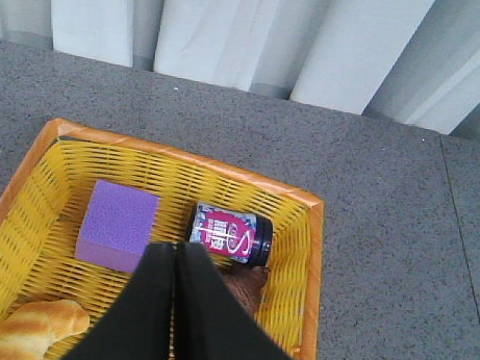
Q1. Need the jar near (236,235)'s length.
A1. Best guess, 7.9 centimetres.

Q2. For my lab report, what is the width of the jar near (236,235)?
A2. Probably around 4.4 centimetres.

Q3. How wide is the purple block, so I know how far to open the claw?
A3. Maybe 5.8 centimetres.

